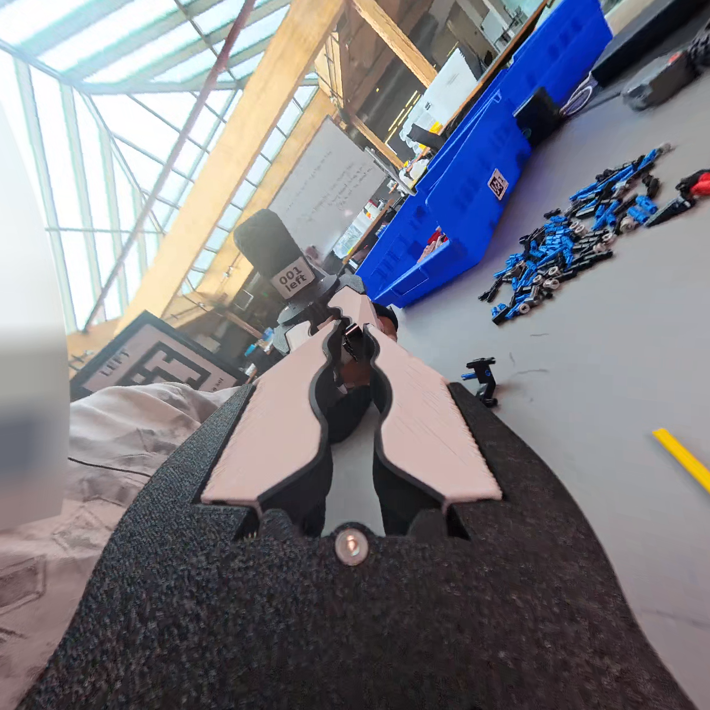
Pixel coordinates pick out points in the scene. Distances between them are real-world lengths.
Between the spot at (523, 320) and the spot at (201, 219), how far is it? Tell me briefly.
The distance is about 5.85 m.
Is it the spot at (523, 320) or the spot at (201, 219) that's farther from the camera? Tell me briefly.
The farther one is the spot at (201, 219).
Looking at this photo, what's the depth of the spot at (140, 152)? Tell me briefly.
Approximately 4.99 m.
Farther one, the spot at (227, 366) or the spot at (475, 184)? Tell me briefly.
That's the spot at (227, 366).
How far off is the spot at (125, 125) from whoever took this picture? Tell me briefly.
It's roughly 4.76 m from the lens.
How far is the spot at (159, 53) from me, looking through this camera? Tell me briefly.
4.47 m, roughly.
how far is the spot at (475, 184) from the spot at (125, 125) in real life
Tell me briefly.
~6.77 m
Not the pixel distance, the real one: how far is the spot at (140, 152) from the spot at (227, 366)? Tell me briefly.
Around 6.28 m, point to point.
